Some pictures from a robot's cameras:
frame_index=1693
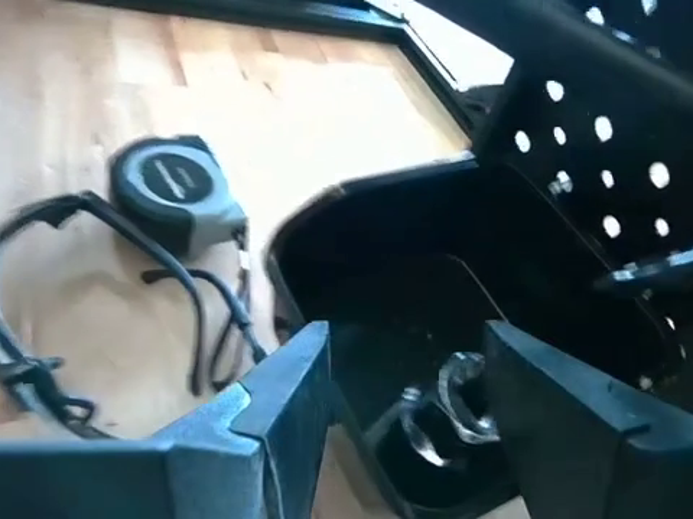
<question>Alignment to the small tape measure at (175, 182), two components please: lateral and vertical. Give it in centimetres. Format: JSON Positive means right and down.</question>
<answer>{"right_cm": -10.5, "down_cm": -1.2}</answer>
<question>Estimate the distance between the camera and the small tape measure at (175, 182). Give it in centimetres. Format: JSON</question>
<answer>{"answer_cm": 22.7}</answer>
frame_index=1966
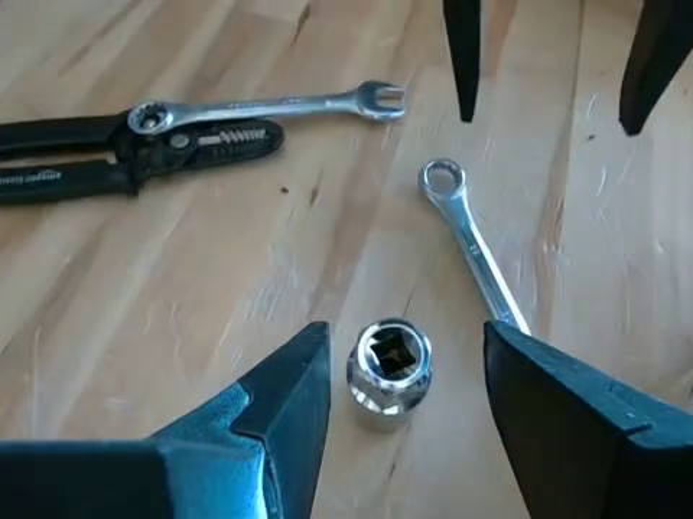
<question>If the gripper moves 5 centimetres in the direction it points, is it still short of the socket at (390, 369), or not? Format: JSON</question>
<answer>{"answer": false}</answer>
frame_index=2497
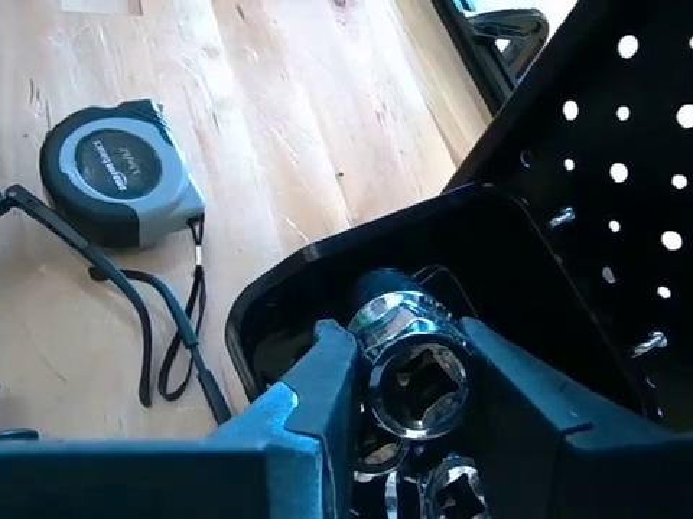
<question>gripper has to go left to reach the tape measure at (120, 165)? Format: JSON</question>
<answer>{"answer": true}</answer>
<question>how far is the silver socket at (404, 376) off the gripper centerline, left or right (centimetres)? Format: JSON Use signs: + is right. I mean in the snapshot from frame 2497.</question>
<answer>{"right_cm": -0.3}</answer>
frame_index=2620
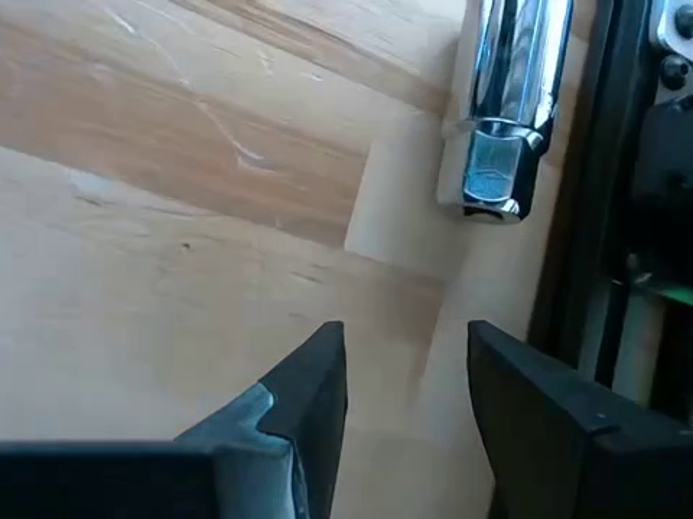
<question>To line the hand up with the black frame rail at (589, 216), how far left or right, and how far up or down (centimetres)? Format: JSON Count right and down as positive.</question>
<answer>{"right_cm": 5.1, "down_cm": -2.1}</answer>
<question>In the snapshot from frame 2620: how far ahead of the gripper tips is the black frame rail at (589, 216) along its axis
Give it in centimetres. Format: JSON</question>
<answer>{"answer_cm": 3.1}</answer>
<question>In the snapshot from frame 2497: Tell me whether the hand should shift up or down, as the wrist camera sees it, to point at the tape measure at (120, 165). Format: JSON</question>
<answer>{"answer": "up"}</answer>
